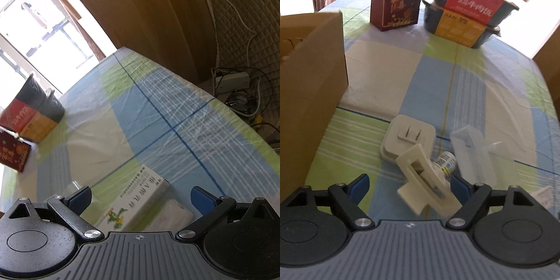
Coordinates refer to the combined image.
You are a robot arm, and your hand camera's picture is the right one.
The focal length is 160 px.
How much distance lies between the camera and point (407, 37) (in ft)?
1.013

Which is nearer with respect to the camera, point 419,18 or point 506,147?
point 506,147

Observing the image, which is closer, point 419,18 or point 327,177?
point 327,177

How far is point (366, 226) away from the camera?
5.7cm

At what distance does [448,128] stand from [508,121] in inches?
5.54

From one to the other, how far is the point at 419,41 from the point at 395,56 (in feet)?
0.284

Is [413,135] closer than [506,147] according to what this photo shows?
Yes

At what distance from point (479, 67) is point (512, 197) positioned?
1.080 ft

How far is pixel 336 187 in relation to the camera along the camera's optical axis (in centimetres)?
9.1

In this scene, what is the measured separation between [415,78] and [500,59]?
0.290 meters

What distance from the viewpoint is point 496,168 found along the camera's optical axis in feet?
0.772

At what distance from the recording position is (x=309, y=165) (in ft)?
0.544

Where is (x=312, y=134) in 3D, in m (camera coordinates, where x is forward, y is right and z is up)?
(0.156, -0.125, 0.006)

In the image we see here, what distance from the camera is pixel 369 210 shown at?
0.170 metres

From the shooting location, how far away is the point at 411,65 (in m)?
0.275

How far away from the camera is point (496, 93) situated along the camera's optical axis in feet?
1.006

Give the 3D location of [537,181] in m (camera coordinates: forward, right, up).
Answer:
(0.250, 0.237, -0.084)
